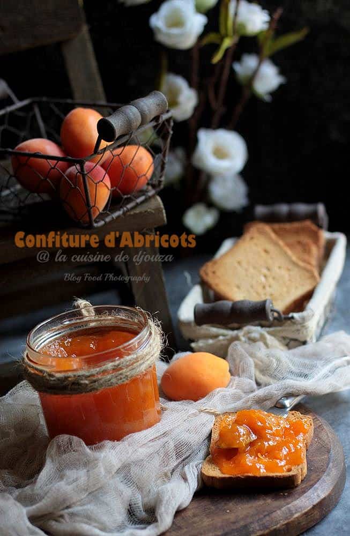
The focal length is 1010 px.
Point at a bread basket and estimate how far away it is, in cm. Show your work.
Location: (275, 327)
Endpoints: (187, 339), (336, 284)
Span in pixels = sqrt((336 - 187)**2 + (339 - 284)**2) = 159 px
Real span ~ 12.7 cm
Depth = focal length * real span / span in pixels = 1010 * 12.7 / 159 = 80.7 cm
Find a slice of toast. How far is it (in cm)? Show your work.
Location: (261, 272)
Endpoints: (206, 263), (318, 281)
Span in pixels = sqrt((318 - 206)**2 + (281 - 263)**2) = 113 px
Real span ~ 9.7 cm
Depth = focal length * real span / span in pixels = 1010 * 9.7 / 113 = 86.7 cm
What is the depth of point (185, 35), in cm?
95.8
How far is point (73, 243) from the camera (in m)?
0.77
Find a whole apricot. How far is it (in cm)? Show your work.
Location: (194, 376)
Endpoints: (161, 386), (228, 366)
Span in pixels = sqrt((228 - 161)**2 + (386 - 366)**2) = 70 px
Real span ~ 5.0 cm
Depth = focal length * real span / span in pixels = 1010 * 5.0 / 70 = 72.1 cm
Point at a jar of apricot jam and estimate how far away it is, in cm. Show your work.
Location: (90, 354)
Endpoints: (76, 310), (117, 439)
Span in pixels = sqrt((117 - 76)**2 + (439 - 310)**2) = 135 px
Real span ~ 9.1 cm
Depth = focal length * real span / span in pixels = 1010 * 9.1 / 135 = 68.1 cm
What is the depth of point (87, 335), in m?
0.70
